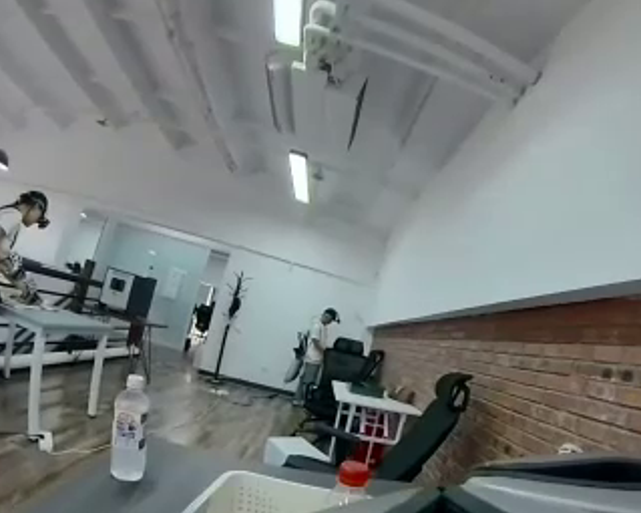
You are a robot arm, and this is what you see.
Operator: From this vantage point, how far off is point <473, 61>? Reply in plain English.
Robot: It's about 5.2 ft away.
Operator: Does this frame include the red cap? Reply YES or NO.
Robot: YES
